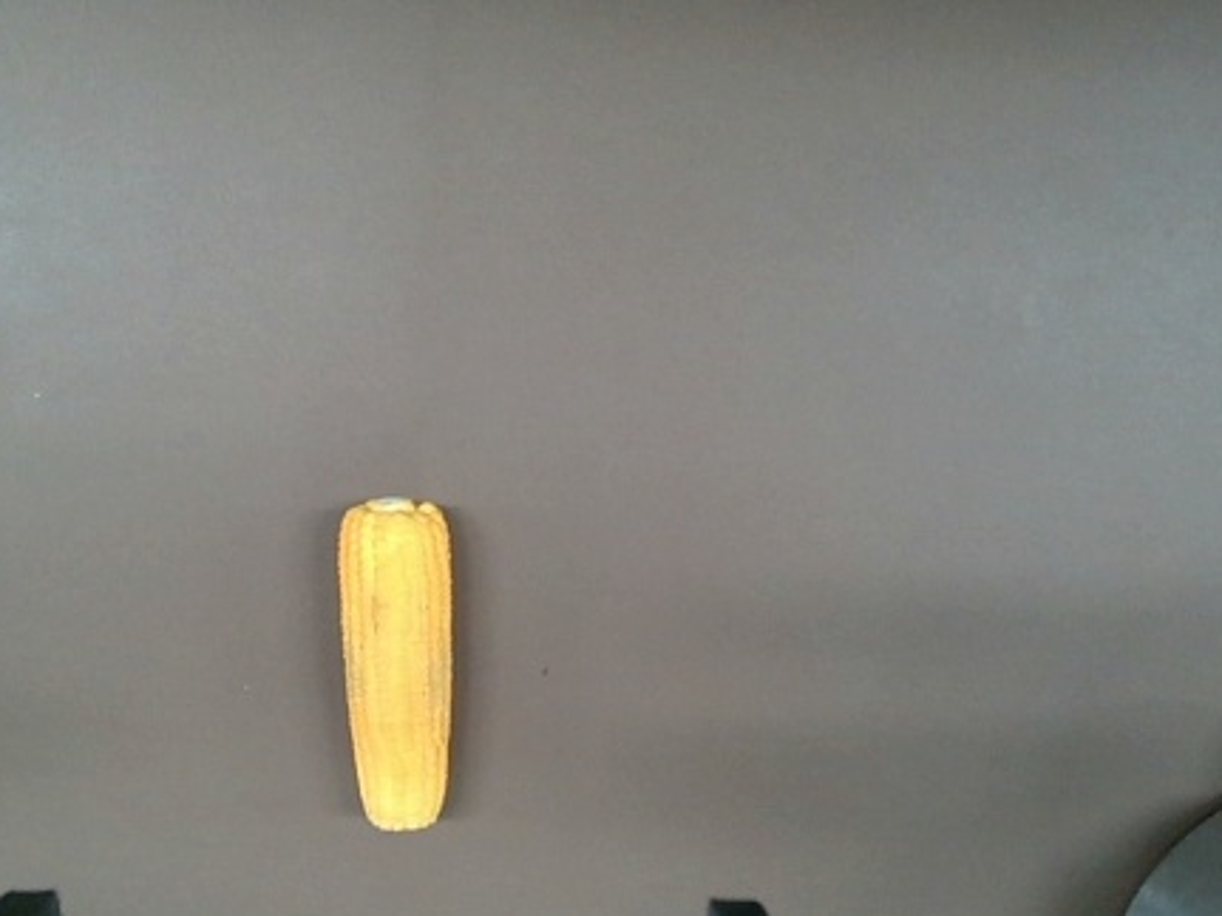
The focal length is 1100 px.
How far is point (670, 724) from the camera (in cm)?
53.9
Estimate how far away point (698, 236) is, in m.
0.51
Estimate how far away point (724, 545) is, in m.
0.53
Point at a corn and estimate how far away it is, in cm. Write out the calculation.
Position in the image: (392, 537)
Opposite edges: (395, 500), (395, 829)
Size in pixels = 829 - 500 = 329 px
Actual size ≈ 15.6 cm
Distance from the camera = focal length * actual size / size in pixels = 1100 * 15.6 / 329 = 52.2 cm
